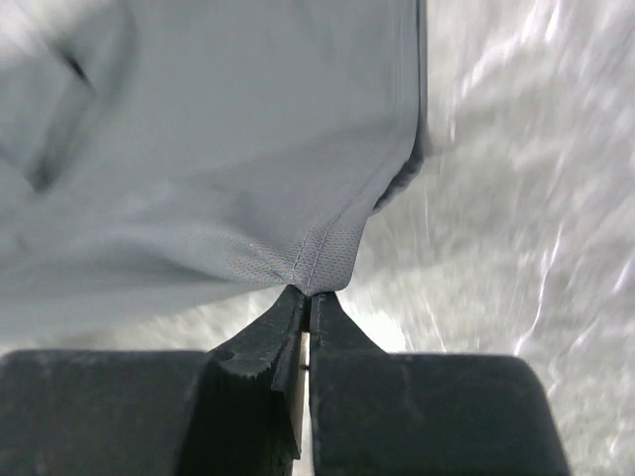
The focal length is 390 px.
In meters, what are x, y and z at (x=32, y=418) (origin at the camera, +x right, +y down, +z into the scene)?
(-0.023, 0.015, 0.031)

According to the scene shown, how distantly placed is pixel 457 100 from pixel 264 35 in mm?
170

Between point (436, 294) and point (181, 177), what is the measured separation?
24.7 centimetres

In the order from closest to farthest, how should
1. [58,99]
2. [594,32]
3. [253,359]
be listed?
[253,359]
[594,32]
[58,99]

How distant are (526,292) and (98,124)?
41.7cm

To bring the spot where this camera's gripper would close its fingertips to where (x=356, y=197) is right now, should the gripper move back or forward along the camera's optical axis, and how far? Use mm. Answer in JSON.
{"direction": "forward", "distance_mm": 139}

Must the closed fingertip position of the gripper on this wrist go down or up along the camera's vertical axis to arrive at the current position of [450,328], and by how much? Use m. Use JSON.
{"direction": "down", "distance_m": 0.052}

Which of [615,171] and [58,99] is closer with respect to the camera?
[615,171]

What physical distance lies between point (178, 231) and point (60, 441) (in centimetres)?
32.3

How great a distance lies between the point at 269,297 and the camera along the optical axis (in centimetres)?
34.5

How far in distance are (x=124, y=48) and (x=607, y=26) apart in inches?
15.67

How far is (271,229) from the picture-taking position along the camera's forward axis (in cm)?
30.1

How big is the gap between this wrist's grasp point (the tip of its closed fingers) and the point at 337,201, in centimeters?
15.2

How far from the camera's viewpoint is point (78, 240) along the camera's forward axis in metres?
0.38

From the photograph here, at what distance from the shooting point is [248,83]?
0.34 metres

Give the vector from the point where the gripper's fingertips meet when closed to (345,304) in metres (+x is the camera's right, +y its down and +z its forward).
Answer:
(0.022, 0.038, 0.173)

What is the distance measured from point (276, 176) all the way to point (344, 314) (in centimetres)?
24.0

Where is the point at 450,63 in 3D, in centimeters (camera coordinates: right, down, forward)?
(9.2, -12.7, 28.5)

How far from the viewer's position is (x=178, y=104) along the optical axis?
36.0 centimetres

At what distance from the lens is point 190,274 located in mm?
344

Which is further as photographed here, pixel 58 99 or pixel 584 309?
pixel 58 99

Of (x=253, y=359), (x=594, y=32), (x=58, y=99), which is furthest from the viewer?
(x=58, y=99)

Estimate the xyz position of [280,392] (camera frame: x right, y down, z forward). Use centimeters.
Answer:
(-0.6, 2.3, 5.6)

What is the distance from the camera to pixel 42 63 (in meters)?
0.41

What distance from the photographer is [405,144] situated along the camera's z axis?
29.4 centimetres

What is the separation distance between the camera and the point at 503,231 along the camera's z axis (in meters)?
0.28

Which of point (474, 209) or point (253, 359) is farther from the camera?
point (474, 209)
